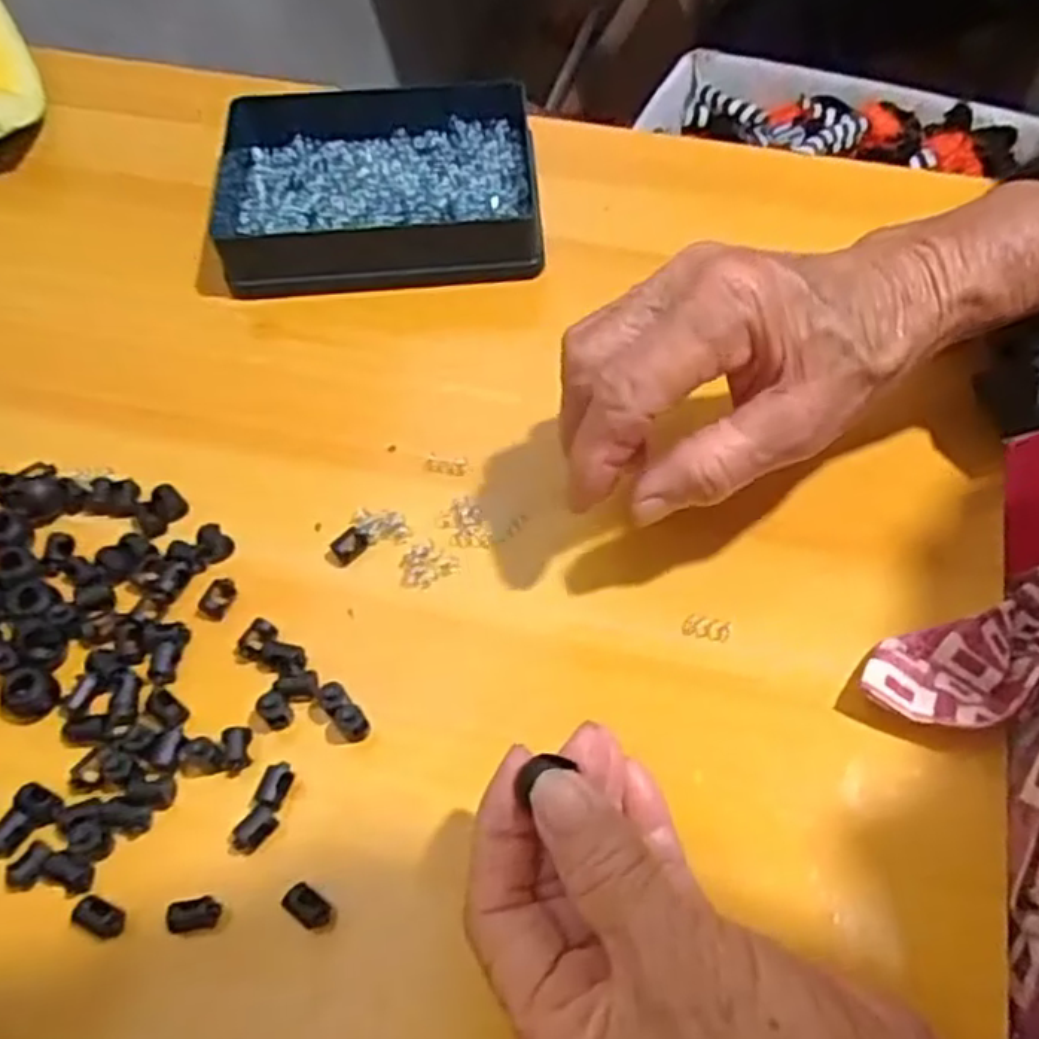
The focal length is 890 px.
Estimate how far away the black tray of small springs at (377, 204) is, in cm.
42.8
